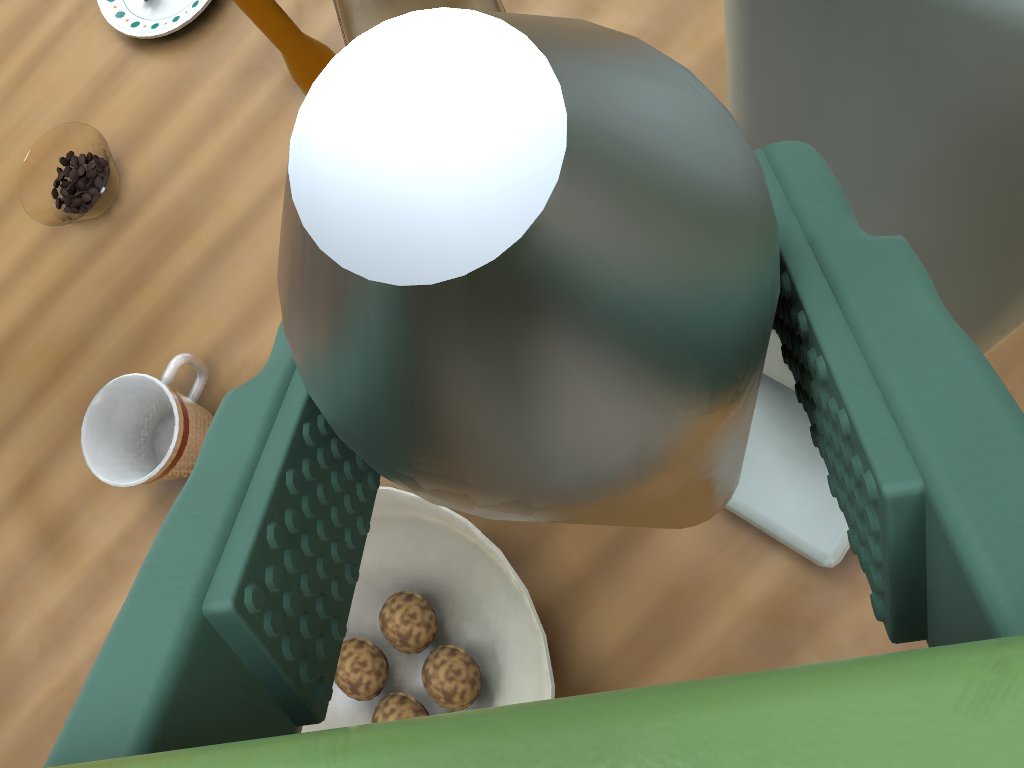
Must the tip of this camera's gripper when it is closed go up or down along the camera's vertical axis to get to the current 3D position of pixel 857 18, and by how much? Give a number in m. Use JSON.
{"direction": "up", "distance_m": 0.040}

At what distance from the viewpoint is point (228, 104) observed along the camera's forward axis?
65.3 centimetres

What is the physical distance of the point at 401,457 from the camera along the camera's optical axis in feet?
0.294

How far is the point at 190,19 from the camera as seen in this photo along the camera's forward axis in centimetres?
66.1

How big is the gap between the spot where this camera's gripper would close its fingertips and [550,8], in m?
0.510

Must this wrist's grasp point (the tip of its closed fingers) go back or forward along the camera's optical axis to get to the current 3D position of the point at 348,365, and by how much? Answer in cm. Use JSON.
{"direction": "back", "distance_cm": 6.2}

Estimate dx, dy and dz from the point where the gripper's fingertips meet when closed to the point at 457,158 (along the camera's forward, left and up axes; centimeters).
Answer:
(-7.5, 1.2, -0.6)

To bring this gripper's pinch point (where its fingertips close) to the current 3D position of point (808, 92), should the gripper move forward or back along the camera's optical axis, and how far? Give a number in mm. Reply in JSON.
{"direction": "forward", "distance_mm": 37}

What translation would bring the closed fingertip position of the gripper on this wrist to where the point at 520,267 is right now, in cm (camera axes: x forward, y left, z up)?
(-7.6, 0.7, -1.5)

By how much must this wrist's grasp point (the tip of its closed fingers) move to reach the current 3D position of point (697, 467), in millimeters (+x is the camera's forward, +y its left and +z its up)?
(-31, -17, -35)

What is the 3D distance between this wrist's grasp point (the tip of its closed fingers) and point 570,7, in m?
0.507

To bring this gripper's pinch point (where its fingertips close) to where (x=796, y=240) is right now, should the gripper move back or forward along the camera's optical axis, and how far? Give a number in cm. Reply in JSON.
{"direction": "back", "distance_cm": 4.1}

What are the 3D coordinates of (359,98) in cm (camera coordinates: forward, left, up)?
(7.2, 1.3, 2.4)

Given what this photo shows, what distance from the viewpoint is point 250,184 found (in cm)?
63.4

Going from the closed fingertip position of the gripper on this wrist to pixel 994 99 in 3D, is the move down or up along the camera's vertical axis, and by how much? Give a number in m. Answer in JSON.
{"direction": "up", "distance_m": 0.025}

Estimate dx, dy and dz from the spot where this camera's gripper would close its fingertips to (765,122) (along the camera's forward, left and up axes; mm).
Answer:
(60, -53, 38)

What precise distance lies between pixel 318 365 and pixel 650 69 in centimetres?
4.5

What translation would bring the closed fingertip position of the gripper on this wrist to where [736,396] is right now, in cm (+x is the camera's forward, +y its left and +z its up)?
(-5.2, -1.6, -2.5)

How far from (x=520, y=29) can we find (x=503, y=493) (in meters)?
0.045

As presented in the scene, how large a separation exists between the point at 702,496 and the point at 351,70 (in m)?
0.130
